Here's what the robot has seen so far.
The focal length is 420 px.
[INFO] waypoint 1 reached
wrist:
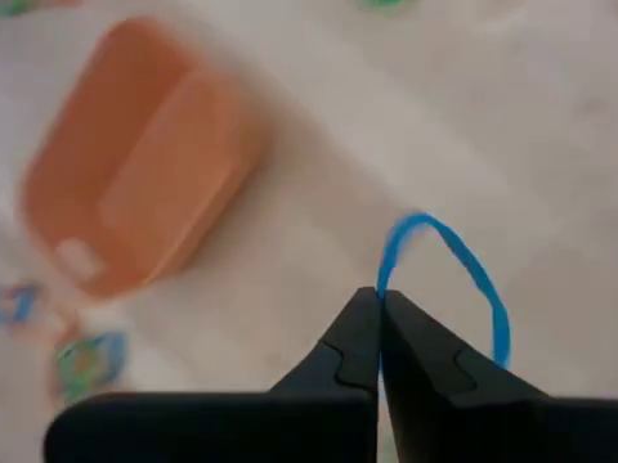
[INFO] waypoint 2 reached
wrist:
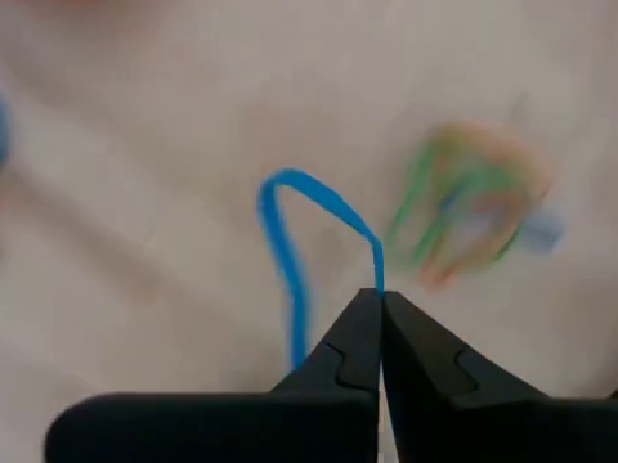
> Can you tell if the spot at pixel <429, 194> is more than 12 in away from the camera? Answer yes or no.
no
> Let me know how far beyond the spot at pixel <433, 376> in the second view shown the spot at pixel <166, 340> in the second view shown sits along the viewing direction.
about 7.5 in
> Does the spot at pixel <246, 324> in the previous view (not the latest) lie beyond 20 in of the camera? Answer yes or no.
no
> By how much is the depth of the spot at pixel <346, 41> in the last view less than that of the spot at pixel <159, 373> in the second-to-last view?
3.7 in
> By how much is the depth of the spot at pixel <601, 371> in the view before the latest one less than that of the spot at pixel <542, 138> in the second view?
1.2 in
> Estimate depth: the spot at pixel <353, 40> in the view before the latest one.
about 9.8 in
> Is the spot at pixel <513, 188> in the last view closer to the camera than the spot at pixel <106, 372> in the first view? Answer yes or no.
yes
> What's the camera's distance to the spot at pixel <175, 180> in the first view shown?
about 11.8 in
